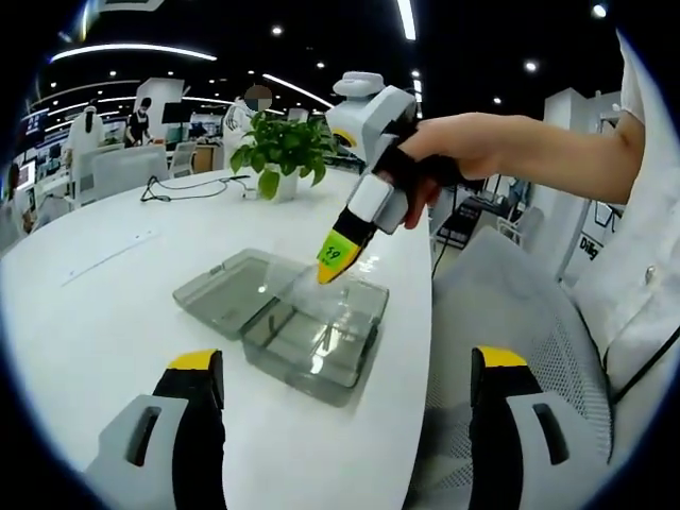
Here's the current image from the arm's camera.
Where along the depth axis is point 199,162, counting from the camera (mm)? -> 3489mm or so.
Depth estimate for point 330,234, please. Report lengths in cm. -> I'd say 17.0cm.
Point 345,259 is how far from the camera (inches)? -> Roughly 6.7in.
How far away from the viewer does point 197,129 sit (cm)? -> Point 197,129 sits about 366.9cm away.
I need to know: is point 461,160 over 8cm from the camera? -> yes
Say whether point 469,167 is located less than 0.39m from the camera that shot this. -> yes
